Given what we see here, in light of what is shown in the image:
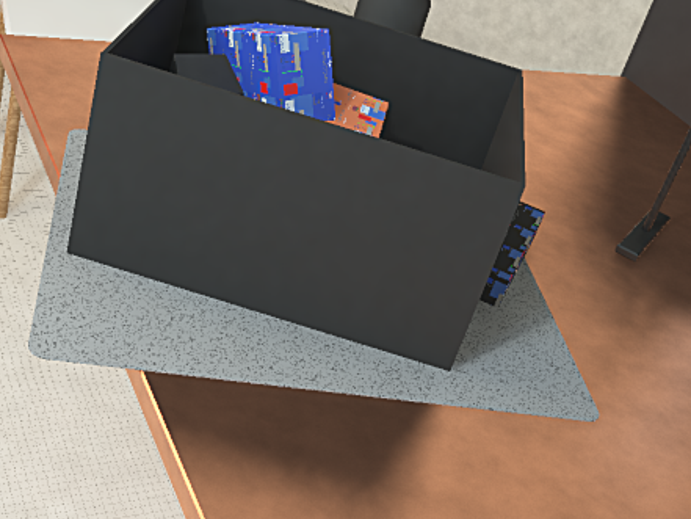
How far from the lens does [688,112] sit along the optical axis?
185.5cm

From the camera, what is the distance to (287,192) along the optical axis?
38.69 inches

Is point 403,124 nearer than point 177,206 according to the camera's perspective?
No

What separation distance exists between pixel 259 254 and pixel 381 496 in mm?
265

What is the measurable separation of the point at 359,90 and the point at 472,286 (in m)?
0.339

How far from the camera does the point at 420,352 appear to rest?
105.4 cm

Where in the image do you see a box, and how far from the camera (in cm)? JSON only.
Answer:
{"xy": [279, 65], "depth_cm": 101.9}

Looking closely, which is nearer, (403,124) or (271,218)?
(271,218)

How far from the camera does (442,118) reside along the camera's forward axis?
124.0cm

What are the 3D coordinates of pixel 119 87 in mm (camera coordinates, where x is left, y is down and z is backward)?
(205, -156, -952)

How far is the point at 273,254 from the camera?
102.0 cm

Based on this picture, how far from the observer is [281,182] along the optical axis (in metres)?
0.979

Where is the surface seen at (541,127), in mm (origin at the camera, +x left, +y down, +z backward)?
(-312, -209, -1660)

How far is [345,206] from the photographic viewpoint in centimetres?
98.2

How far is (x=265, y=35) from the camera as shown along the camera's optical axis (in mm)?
1027

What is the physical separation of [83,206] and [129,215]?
0.045m

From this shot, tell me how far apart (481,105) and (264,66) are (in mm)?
302
